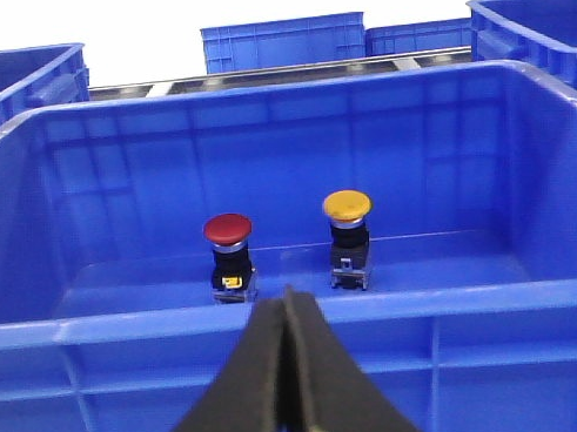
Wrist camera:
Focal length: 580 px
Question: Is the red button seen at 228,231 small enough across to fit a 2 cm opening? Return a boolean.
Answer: False

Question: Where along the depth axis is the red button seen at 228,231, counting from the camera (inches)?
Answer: The red button seen at 228,231 sits about 18.0 in away.

